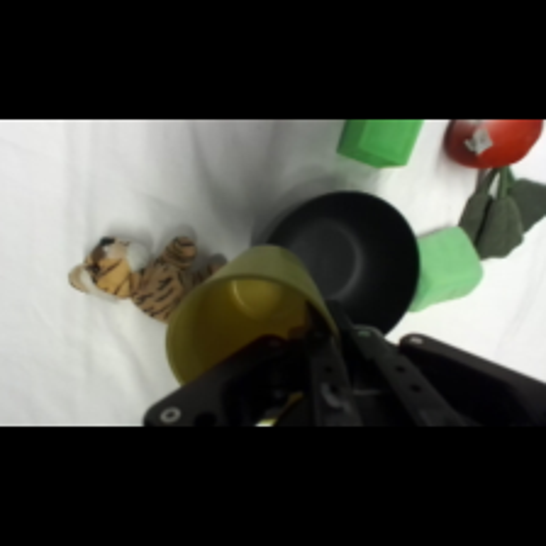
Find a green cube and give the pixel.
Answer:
(379, 137)

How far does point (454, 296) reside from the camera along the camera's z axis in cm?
36.6

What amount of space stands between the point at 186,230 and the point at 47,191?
0.137 meters

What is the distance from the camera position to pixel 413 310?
365 mm

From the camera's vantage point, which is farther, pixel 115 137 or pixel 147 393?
pixel 147 393

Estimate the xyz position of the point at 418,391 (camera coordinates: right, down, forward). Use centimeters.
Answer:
(4.0, 3.2, 8.1)

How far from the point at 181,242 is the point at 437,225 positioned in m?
0.313

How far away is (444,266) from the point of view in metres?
0.351

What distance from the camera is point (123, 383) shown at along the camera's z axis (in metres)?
0.367

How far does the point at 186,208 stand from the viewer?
12.55 inches

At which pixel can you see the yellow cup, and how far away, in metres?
(237,320), 0.190 metres

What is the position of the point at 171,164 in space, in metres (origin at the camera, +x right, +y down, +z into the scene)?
(-0.105, -0.116, 0.304)

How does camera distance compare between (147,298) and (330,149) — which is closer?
(147,298)

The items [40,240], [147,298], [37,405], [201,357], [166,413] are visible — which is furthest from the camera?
[37,405]

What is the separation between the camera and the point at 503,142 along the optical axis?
286 mm

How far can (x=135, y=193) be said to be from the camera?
30.6cm

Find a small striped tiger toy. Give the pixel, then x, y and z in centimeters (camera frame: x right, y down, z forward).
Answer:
[140, 274], at (-13.1, -0.2, 28.9)

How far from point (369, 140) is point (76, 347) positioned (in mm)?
390

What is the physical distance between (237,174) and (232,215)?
0.146ft

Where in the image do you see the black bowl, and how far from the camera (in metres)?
[352,254], 0.362 metres

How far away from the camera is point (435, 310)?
417 mm
